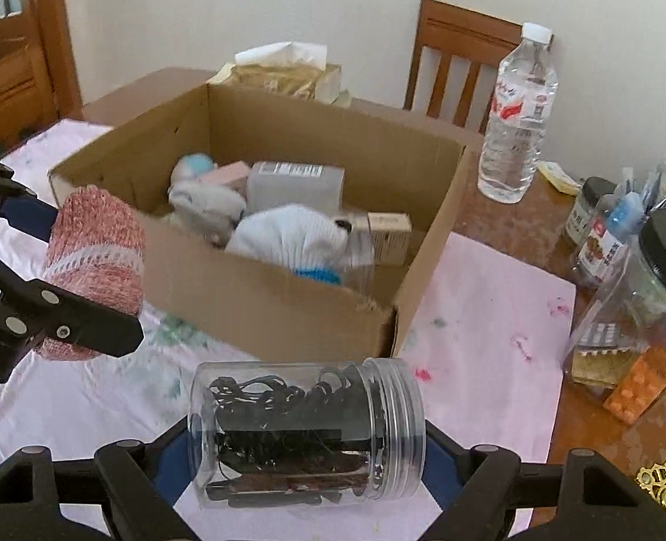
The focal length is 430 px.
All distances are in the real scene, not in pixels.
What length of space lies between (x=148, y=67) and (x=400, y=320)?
1912mm

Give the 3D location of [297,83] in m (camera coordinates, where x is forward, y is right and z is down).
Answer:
(0.546, -0.045, -0.251)

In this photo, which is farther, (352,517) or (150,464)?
(352,517)

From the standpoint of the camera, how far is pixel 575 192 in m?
0.548

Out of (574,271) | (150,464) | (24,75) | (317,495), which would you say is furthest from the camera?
(24,75)

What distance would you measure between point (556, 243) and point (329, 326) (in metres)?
0.350

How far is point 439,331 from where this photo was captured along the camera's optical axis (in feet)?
1.127

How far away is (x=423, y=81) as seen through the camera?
1226 mm

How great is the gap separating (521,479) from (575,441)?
0.257 m

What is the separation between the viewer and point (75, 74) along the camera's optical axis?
178.5cm

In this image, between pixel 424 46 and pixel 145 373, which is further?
pixel 424 46

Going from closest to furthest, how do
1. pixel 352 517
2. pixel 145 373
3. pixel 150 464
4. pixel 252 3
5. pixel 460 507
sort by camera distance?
pixel 460 507
pixel 150 464
pixel 352 517
pixel 145 373
pixel 252 3

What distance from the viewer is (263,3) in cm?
130.5

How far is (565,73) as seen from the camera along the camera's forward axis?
40.91 inches

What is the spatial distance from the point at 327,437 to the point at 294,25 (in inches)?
58.93

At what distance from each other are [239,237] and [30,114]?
2.237ft

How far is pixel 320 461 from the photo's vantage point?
114mm

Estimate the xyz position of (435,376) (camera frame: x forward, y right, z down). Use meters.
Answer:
(0.312, 0.076, 0.077)

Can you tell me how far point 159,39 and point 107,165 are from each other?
62.49 inches

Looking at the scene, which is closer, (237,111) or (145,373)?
(145,373)

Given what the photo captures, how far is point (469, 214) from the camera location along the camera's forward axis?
0.477 metres

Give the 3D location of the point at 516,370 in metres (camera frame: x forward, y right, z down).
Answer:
(0.322, 0.148, 0.076)

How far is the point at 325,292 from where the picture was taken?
0.734 ft
